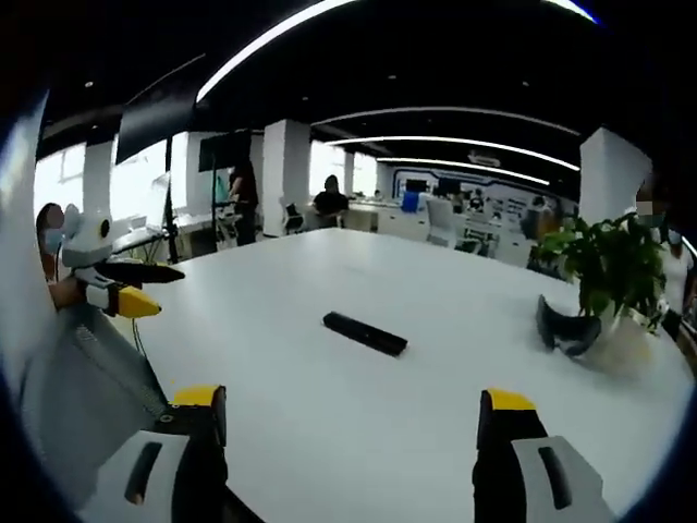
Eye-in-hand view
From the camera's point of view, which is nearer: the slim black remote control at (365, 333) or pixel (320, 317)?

the slim black remote control at (365, 333)

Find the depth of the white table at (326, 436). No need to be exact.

about 20 centimeters

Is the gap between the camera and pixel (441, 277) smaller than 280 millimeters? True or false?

false

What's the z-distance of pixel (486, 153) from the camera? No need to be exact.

about 407 centimeters

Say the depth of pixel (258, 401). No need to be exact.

about 23 centimeters

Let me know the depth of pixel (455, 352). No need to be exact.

about 33 centimeters

